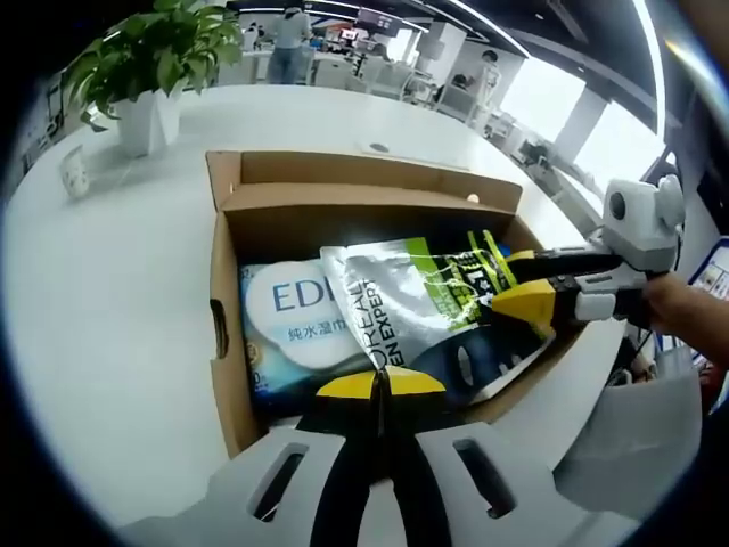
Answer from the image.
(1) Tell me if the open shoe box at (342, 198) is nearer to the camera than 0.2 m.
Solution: Yep
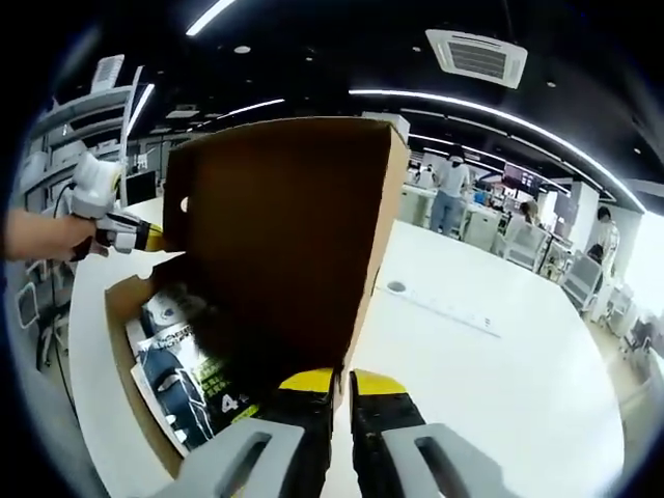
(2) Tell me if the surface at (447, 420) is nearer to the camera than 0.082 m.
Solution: Nope
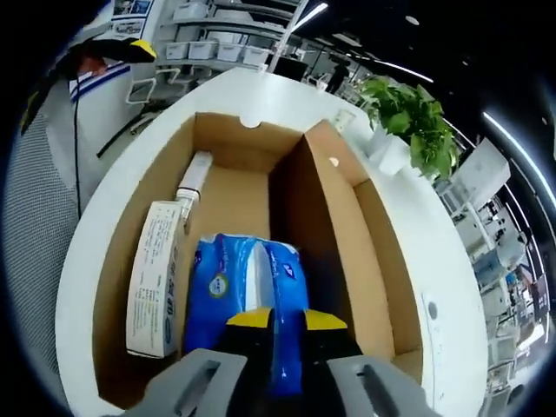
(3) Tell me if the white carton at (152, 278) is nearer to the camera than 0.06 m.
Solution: Nope
